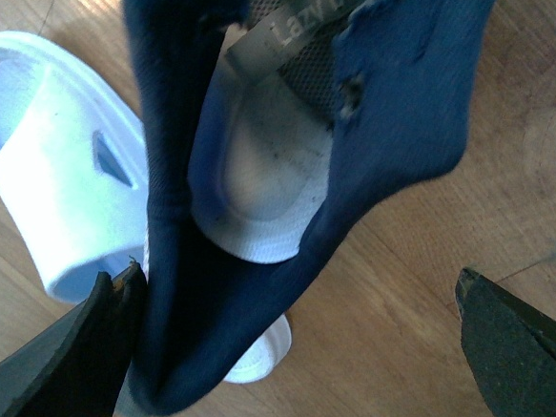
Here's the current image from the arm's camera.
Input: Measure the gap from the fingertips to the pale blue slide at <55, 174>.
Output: 13.9 centimeters.
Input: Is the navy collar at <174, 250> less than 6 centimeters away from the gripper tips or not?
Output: Yes.
